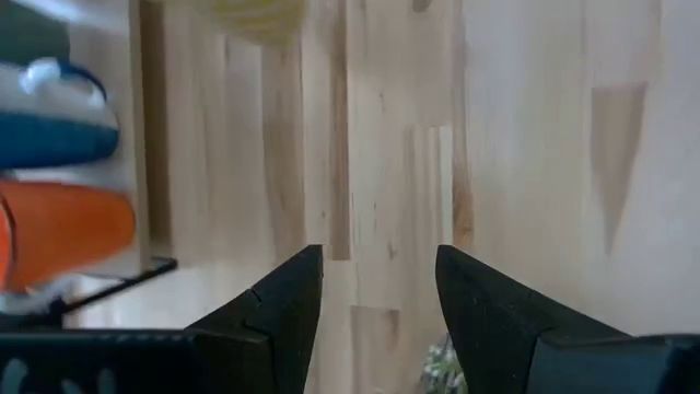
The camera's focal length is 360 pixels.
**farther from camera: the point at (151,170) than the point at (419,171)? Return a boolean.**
true

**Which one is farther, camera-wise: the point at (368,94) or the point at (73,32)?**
the point at (73,32)

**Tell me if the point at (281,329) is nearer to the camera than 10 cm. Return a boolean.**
true

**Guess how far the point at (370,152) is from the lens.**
about 30.3 cm

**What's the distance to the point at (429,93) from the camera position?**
about 28.3 cm

